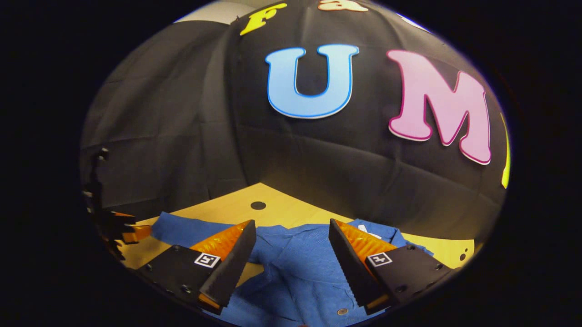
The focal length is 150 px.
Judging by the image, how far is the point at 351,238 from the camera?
101mm

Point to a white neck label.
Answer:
[362,228]

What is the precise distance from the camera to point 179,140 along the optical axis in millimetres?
533

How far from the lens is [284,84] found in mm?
399

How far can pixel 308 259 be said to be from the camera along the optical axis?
27.4 centimetres

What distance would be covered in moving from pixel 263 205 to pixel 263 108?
38.9cm

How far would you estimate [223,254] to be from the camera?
0.256 feet

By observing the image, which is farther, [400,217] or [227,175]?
[227,175]

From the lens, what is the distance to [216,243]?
0.091 m

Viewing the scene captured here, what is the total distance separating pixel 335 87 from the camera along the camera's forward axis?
33.2 cm

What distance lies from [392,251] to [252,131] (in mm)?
567

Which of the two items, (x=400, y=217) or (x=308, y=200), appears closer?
(x=400, y=217)

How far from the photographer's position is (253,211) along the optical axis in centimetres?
45.6

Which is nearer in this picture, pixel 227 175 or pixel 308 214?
pixel 308 214

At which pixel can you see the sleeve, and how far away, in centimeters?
(182, 227), 32.2 centimeters

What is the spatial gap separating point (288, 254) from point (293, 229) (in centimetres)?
10.0

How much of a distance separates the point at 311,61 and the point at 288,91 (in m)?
0.138

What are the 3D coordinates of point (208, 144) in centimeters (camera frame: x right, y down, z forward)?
(-38.7, -11.7, 59.3)

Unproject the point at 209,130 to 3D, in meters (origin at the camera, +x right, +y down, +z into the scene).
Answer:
(-0.374, -0.187, 0.569)
